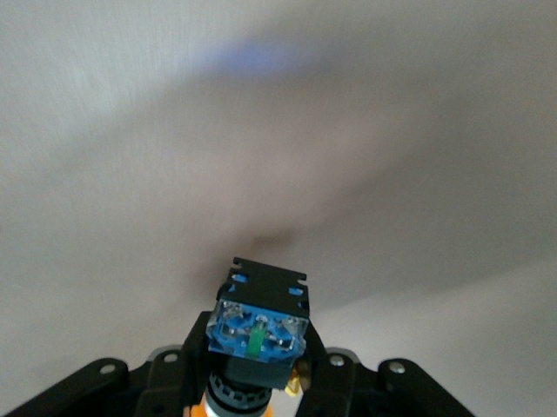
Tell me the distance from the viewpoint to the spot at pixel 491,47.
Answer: About 13.7 cm.
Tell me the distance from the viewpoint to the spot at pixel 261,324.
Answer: About 12.3 cm.
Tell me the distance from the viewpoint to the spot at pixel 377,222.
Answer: About 16.8 cm.
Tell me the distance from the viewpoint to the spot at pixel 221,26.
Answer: About 13.1 cm.
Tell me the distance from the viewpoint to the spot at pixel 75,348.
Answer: About 19.5 cm.
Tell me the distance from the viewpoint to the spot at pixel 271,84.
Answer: About 14.1 cm.
